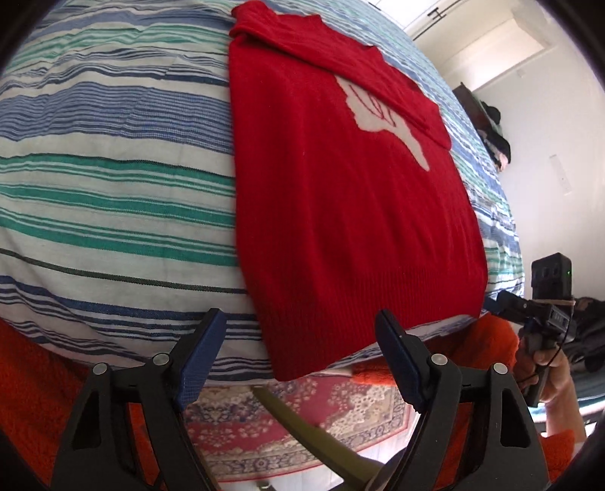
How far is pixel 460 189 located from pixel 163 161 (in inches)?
13.84

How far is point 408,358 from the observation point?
0.228ft

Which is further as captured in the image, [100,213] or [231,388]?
[231,388]

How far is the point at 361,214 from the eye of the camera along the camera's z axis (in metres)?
0.153

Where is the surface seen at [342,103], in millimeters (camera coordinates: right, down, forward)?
(41, -138, 185)

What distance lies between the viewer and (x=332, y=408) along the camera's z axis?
23.84 inches

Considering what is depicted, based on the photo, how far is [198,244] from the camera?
109 millimetres

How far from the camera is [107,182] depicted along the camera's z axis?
0.087 metres

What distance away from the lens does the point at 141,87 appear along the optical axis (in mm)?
104

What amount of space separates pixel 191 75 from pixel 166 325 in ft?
0.565

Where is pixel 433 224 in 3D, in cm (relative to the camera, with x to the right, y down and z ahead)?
(13.1, -2.4, 19.8)

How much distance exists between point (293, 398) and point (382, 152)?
63.4 cm

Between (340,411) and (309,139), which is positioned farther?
(340,411)

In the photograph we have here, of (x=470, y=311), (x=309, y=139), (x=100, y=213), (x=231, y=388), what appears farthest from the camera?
(x=231, y=388)

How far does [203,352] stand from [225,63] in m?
0.213

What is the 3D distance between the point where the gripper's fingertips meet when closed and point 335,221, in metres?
0.058

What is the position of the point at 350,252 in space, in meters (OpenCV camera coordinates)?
(0.032, 0.002, 0.142)

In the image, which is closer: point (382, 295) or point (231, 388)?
point (382, 295)

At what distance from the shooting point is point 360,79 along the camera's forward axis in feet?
0.730

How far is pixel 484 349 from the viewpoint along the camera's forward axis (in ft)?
0.908

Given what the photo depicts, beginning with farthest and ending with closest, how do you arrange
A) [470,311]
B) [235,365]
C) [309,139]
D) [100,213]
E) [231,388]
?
[231,388], [470,311], [309,139], [235,365], [100,213]

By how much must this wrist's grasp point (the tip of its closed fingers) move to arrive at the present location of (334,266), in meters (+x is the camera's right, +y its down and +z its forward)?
(0.021, -0.025, 0.005)

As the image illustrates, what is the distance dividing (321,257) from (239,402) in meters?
0.551

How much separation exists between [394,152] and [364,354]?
0.597ft

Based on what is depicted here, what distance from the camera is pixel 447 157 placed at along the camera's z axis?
29.3cm

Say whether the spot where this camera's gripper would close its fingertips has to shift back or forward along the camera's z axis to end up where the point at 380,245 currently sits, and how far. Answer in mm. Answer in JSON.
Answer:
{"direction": "forward", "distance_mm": 25}

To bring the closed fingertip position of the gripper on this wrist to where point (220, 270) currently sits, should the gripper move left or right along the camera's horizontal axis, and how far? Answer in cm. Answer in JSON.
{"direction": "left", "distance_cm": 3.9}
